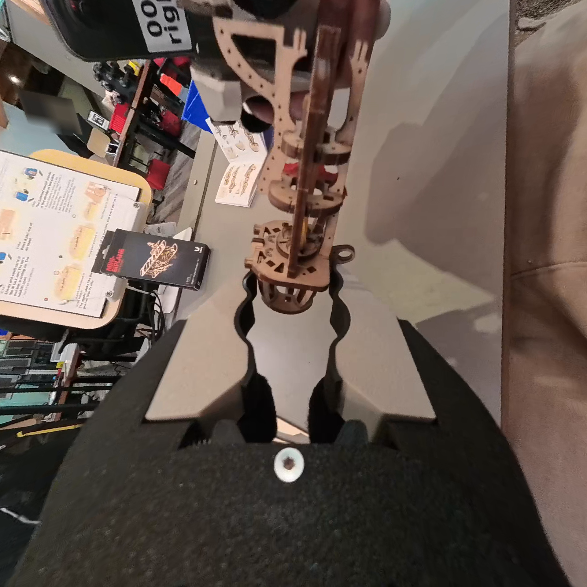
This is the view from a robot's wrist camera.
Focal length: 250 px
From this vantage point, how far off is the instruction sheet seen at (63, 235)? 492 millimeters
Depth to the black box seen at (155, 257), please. 481 millimeters
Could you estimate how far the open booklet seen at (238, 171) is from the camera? 485 millimeters
